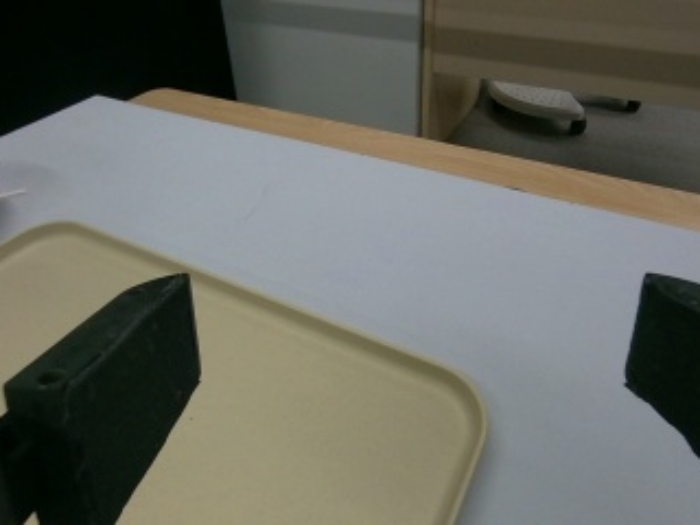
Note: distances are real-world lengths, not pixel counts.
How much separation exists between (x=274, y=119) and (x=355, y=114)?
41.15 inches

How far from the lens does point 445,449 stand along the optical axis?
23.3 cm

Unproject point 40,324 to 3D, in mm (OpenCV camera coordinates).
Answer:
(-201, 41, 316)

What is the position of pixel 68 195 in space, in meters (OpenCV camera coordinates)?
(-0.256, -0.061, 0.443)

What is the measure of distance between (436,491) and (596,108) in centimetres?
196.8

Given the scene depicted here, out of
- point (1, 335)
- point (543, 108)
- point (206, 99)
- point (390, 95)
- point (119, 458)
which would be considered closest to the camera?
point (119, 458)

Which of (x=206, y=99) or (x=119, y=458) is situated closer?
(x=119, y=458)

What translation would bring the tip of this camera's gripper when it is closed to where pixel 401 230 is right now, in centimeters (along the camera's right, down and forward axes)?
(2.7, -3.1, 26.1)

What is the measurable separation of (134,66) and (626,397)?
1.374 m

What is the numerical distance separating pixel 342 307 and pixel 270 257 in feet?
0.253

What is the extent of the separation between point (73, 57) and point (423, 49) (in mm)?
900

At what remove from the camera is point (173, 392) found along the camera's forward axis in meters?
0.082

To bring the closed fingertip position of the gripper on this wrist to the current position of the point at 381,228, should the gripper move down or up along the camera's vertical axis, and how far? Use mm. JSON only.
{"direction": "up", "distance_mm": 33}

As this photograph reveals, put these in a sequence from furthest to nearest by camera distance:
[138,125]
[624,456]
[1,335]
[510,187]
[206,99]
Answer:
[206,99]
[138,125]
[510,187]
[1,335]
[624,456]

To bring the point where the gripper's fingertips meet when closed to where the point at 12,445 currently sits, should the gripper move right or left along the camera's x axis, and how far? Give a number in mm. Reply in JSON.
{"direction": "left", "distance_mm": 54}

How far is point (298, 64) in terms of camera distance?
61.09 inches

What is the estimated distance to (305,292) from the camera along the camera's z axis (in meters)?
0.327

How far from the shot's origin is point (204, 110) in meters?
0.617

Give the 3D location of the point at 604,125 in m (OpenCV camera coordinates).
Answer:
(0.936, -0.502, 1.699)

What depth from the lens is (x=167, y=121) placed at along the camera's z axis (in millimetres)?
556

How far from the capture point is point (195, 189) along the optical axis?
0.437 m

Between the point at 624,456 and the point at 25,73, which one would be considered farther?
the point at 25,73

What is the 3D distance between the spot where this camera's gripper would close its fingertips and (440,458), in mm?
151

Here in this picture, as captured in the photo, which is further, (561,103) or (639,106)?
(639,106)

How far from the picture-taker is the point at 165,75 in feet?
4.454

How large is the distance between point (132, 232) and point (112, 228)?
0.021 meters

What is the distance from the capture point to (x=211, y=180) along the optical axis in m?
0.450
